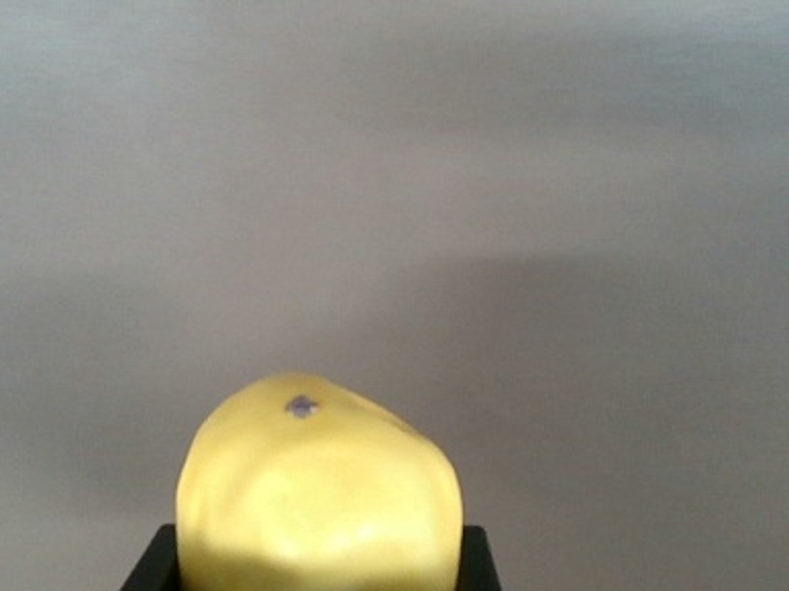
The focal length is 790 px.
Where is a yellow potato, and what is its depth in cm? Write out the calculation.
Pixel: (317, 508)
Edge pixels: (184, 578), (455, 578)
Apparent span = 455 - 184 = 271 px
Physical span ≈ 4.8 cm
Depth = focal length · physical span / apparent span = 790 · 4.8 / 271 = 14.0 cm
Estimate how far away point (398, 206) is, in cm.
26.2
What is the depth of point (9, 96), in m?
0.251
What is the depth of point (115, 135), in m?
0.255
